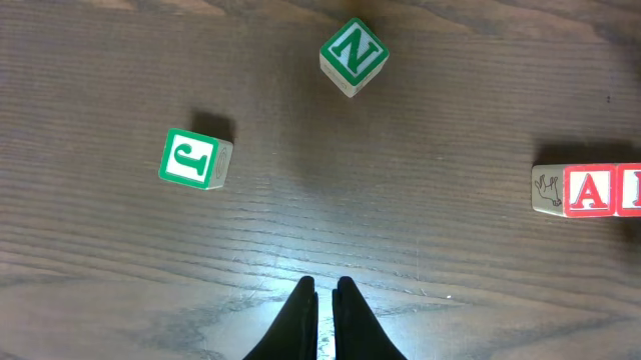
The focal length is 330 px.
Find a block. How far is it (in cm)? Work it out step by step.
Location: (355, 54)
Edge pixels: (332, 37), (372, 77)
Size in pixels = √((372 − 332)² + (77 − 37)²) = 57 px
Physical size ≈ 3.2 cm
Depth = focal length × physical size ÷ size in pixels = 330 × 3.2 ÷ 57 = 18.5 cm
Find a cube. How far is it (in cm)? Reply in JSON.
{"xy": [624, 173], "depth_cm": 18.3}
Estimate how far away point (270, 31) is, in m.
0.212
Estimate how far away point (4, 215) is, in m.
0.218
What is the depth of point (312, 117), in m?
0.214
